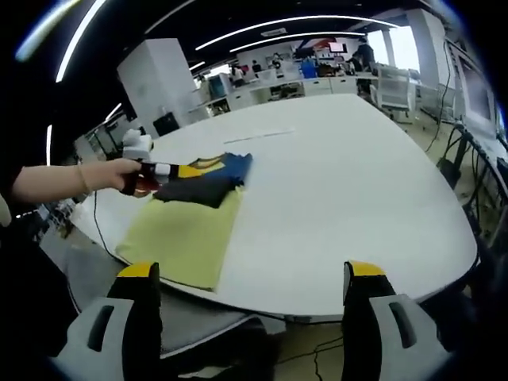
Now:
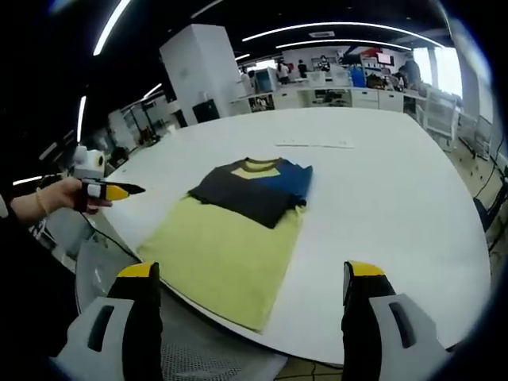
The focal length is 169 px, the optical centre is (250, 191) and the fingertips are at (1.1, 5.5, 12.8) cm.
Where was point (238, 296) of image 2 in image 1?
[194, 264]
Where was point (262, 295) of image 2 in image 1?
[212, 259]
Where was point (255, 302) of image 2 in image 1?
[207, 266]
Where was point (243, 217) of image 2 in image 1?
[195, 204]
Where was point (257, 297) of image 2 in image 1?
[208, 261]
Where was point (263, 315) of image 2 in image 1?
[214, 275]
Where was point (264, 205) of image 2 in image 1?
[211, 191]
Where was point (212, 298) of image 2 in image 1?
[174, 270]
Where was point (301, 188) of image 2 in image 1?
[240, 172]
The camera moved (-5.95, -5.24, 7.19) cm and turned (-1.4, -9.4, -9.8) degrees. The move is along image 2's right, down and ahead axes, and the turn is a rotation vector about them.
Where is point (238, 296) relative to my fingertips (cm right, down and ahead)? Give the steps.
In image 1: (194, 264)
Lens distortion: too large to triangulate
Depth ≈ 23.0 cm
Right of the camera ≈ -2.0 cm
Down from the camera ≈ 16.8 cm
From the fingertips = (right, down, depth) − fingertips = (-2.0, 16.8, 23.0) − (1.1, 5.5, 12.8) = (-3.1, 11.3, 10.2) cm
If I closed now, would that point be between the fingertips? no
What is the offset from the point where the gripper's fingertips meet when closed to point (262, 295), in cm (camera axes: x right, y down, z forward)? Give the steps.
In image 1: (212, 259)
Lens distortion: too large to triangulate
Depth ≈ 22.2 cm
Right of the camera ≈ 1.8 cm
Down from the camera ≈ 16.0 cm
From the fingertips = (right, down, depth) − fingertips = (1.8, 16.0, 22.2) − (1.1, 5.5, 12.8) = (0.7, 10.5, 9.4) cm
If I closed now, would that point be between the fingertips? no
